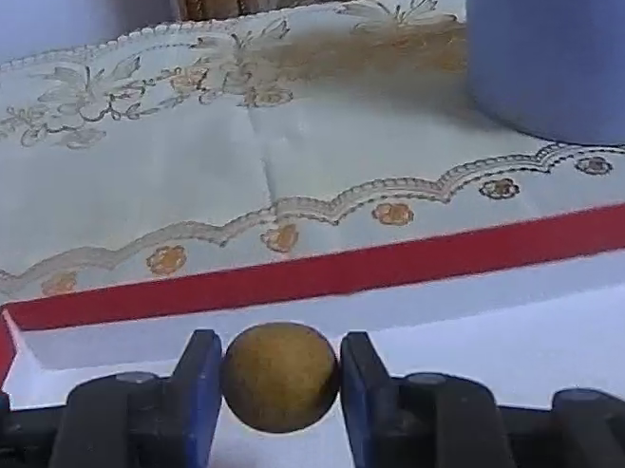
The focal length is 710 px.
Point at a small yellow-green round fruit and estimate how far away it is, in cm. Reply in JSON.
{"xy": [280, 377], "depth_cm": 13.5}
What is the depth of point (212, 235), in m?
0.323
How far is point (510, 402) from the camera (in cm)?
21.3
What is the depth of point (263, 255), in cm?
30.3
